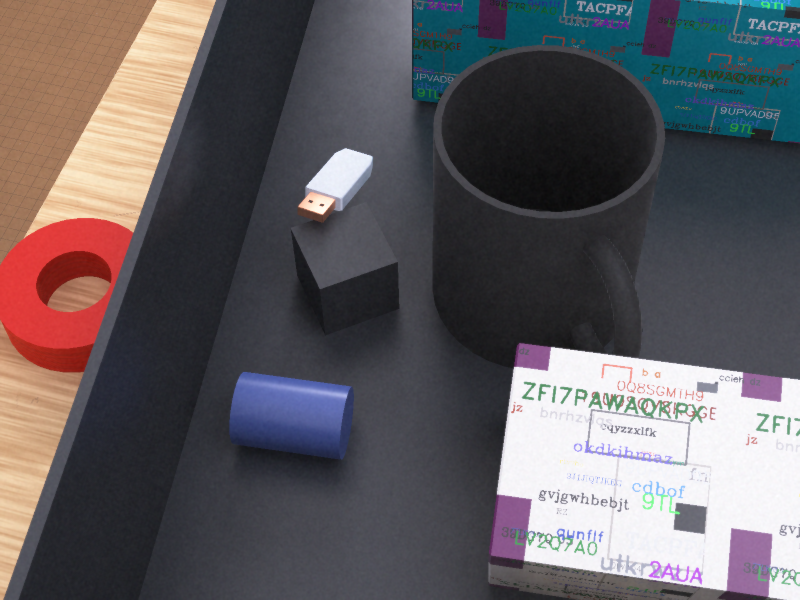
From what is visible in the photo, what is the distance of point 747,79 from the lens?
0.594m

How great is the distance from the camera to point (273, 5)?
595 mm

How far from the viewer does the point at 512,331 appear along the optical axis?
534mm

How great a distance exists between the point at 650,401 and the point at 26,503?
0.821 feet

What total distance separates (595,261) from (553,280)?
2.6 centimetres

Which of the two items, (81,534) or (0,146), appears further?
(0,146)

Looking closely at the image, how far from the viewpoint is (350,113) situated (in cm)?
64.0

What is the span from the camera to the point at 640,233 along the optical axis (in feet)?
1.679

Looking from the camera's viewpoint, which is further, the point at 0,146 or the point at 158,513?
the point at 0,146

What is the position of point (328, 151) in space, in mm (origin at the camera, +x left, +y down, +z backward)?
(34, -70, -626)

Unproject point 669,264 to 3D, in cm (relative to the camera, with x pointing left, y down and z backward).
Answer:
(-11.9, -1.6, -58.5)

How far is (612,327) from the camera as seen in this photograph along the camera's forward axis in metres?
0.554

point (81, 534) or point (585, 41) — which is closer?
point (81, 534)

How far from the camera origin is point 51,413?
0.551 m

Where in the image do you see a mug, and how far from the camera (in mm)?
(544, 161), 572 mm

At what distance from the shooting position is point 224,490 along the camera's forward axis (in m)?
0.527

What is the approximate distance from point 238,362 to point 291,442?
0.190 feet

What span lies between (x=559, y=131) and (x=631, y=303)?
4.27 inches
